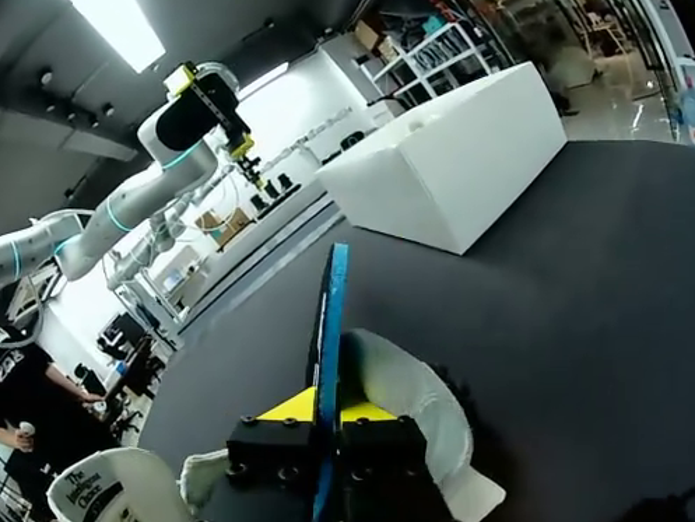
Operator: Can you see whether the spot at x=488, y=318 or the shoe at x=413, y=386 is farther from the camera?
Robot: The spot at x=488, y=318
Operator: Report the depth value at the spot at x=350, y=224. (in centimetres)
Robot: 67.5 centimetres
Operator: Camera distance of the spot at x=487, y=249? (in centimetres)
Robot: 29.2 centimetres
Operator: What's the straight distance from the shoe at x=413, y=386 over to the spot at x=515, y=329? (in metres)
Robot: 0.137 metres
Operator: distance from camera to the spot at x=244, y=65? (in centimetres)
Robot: 371.2 centimetres
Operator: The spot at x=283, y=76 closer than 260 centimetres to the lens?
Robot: No
